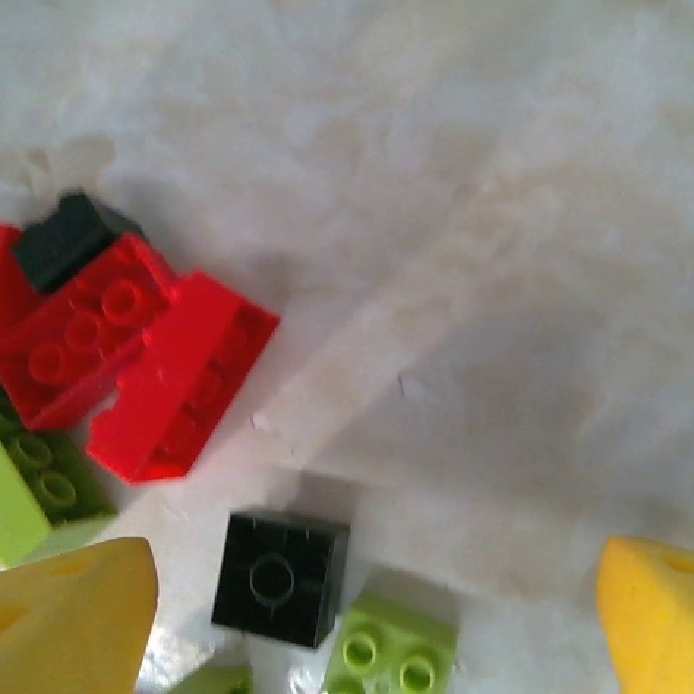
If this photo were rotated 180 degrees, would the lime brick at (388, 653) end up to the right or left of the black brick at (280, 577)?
left
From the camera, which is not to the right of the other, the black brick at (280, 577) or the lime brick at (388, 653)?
the black brick
